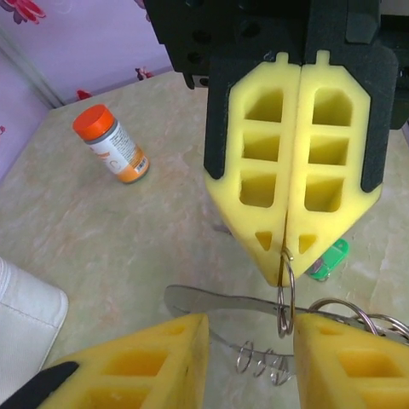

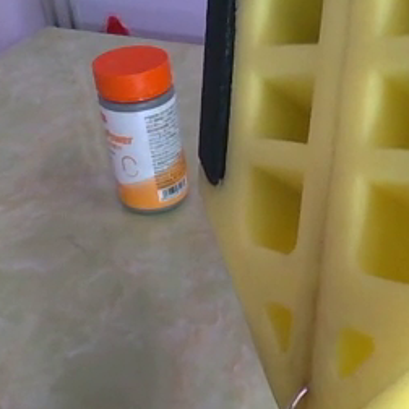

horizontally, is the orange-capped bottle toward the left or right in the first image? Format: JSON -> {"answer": "left"}
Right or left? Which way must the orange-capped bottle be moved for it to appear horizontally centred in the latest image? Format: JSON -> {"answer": "right"}
